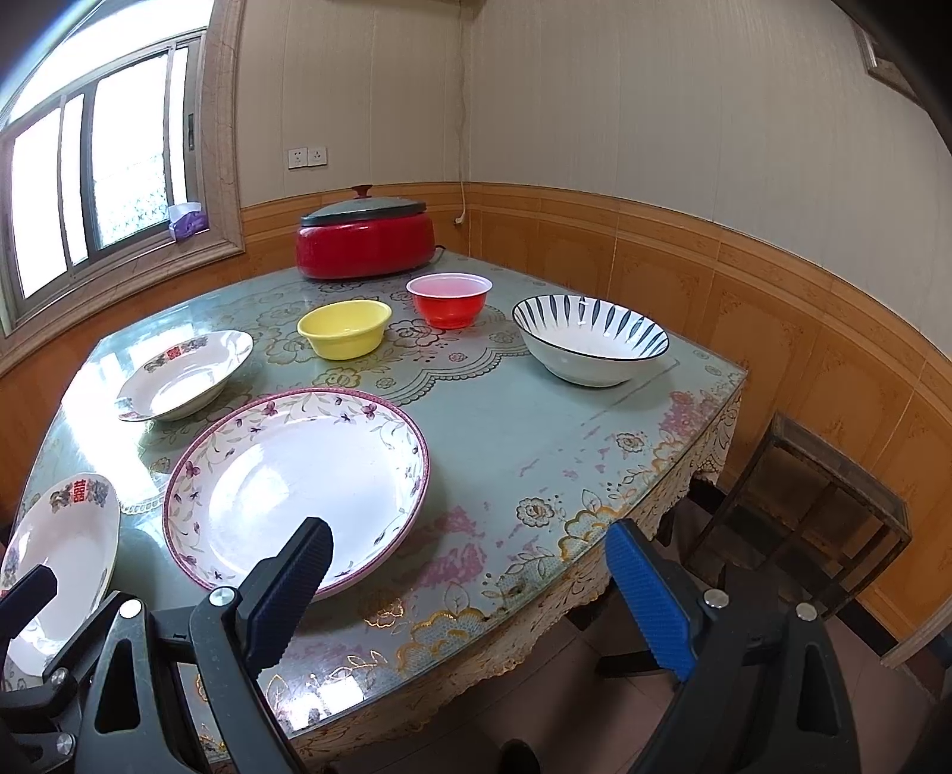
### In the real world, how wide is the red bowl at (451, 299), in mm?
about 96 millimetres

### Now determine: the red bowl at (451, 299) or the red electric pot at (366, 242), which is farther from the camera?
the red electric pot

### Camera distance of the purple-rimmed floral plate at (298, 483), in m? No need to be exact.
about 0.25 metres

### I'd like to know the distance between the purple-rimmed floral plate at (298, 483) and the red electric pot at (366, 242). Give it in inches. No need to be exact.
about 22 inches

